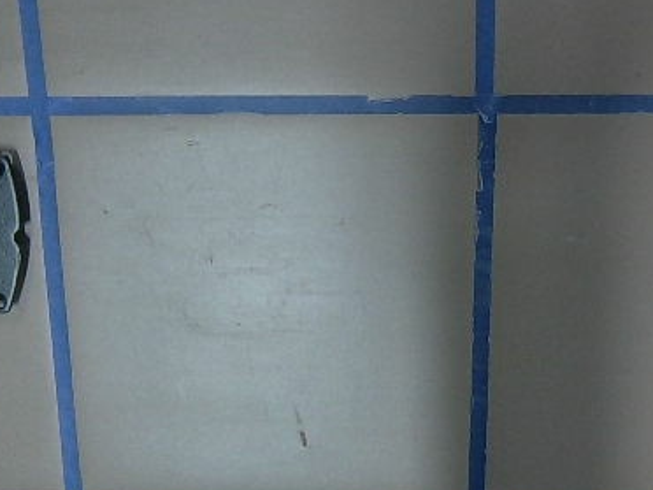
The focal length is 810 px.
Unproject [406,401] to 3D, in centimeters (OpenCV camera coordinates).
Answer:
(4.6, 9.1, 47.2)

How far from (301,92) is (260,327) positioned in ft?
0.442

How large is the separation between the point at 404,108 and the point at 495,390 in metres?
0.170

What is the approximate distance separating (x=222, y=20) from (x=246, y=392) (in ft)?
0.687

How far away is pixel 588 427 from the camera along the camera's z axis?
18.40 inches

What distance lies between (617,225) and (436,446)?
16.5 centimetres

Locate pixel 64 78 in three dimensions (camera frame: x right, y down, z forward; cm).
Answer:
(-14.0, -8.9, 44.2)

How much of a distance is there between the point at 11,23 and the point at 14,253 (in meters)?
0.123

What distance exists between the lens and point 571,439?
470 mm

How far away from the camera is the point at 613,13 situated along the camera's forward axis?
1.354 feet

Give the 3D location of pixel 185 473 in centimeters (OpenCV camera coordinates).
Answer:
(-8.4, 13.6, 49.3)

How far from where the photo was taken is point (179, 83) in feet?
1.437

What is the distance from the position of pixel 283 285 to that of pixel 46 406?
6.29 inches

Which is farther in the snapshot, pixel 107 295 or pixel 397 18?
pixel 107 295

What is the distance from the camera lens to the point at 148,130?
1.461 feet

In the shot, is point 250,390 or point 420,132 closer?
point 420,132

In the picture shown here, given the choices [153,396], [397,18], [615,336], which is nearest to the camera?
[397,18]

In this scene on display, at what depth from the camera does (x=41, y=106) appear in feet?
1.465

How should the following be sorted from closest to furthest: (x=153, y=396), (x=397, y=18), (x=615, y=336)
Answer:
(x=397, y=18)
(x=615, y=336)
(x=153, y=396)

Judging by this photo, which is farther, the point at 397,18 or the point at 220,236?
the point at 220,236

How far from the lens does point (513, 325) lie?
0.456 m

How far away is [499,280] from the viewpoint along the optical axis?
1.479 ft

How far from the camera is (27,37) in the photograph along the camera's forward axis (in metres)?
0.438
